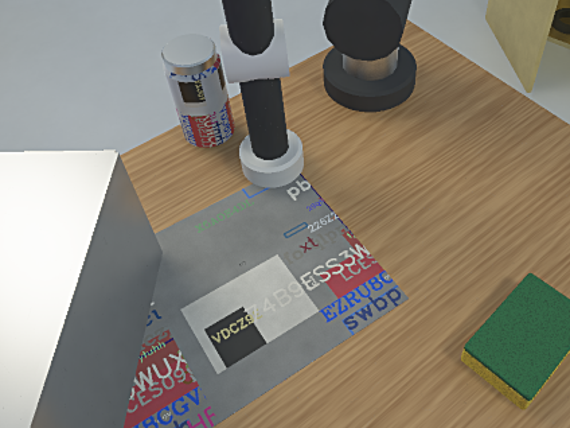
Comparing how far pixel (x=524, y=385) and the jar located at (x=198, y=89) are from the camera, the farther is the jar located at (x=198, y=89).
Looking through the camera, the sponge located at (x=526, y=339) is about 54.1cm away.
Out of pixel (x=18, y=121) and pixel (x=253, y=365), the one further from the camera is pixel (x=18, y=121).
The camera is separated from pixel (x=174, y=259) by 66.9cm.
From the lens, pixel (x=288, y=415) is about 55.4cm away.
